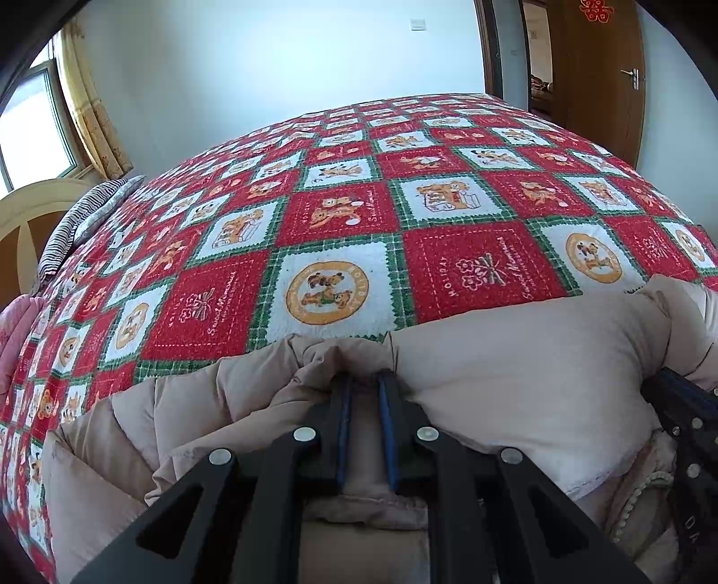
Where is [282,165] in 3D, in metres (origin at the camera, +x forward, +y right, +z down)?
(0.352, -0.117, -0.212)

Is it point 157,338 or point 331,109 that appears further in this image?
point 331,109

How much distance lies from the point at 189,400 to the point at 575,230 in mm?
268

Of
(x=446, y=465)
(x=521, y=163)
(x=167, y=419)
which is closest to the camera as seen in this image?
(x=446, y=465)

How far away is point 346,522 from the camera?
0.237 feet

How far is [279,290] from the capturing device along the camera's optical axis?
16.7 centimetres

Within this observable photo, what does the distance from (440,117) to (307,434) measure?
546 mm

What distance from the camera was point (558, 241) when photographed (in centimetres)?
15.5

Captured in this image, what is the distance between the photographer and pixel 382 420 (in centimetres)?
8.8

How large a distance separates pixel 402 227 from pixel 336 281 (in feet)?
0.212

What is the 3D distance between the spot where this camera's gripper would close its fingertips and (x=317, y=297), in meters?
0.057

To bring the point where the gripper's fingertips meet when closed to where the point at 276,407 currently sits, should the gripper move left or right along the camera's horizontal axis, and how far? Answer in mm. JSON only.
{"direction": "left", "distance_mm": 32}

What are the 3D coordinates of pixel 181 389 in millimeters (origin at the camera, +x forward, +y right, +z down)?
(111, -89, 38)

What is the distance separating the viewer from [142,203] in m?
0.537

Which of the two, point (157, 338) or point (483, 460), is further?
point (157, 338)

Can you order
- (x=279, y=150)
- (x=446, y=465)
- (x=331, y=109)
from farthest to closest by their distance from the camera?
(x=331, y=109) > (x=279, y=150) > (x=446, y=465)

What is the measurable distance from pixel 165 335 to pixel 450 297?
0.625 feet

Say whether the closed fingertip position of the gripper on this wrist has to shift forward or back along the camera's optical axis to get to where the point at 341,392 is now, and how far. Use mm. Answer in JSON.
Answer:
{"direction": "back", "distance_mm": 35}

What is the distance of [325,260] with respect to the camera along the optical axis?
0.582 feet

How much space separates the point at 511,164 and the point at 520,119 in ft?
0.913

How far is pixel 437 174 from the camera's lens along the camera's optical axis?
0.790 ft

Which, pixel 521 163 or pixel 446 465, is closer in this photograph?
pixel 446 465

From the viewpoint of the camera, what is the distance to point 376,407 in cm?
9.8

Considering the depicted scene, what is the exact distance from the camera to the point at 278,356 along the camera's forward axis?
110 mm

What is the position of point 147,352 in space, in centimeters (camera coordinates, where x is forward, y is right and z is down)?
(15.5, -15.6, 3.0)

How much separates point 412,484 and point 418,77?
1.952 metres

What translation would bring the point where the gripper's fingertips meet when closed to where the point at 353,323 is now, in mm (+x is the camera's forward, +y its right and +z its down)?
(11, -4, -29)
